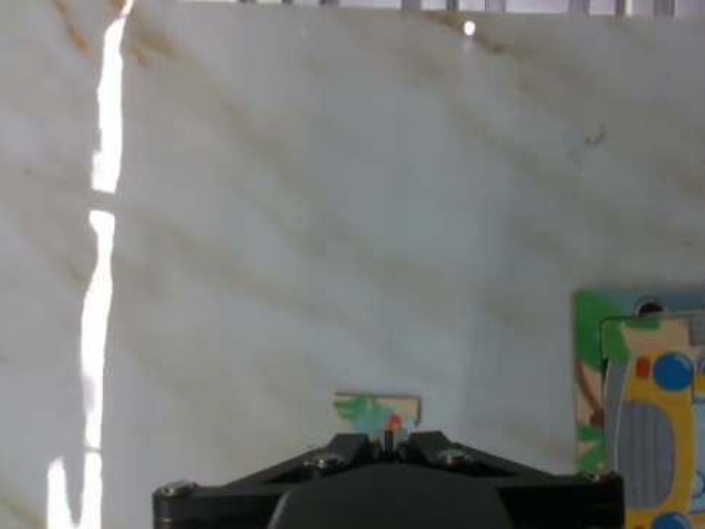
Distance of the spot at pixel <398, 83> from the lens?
316 mm.
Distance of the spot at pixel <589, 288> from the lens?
307 mm.
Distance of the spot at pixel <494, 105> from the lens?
311 mm.
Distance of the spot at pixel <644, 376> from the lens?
301 mm.
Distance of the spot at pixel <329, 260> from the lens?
321 mm.
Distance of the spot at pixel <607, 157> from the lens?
305 mm.
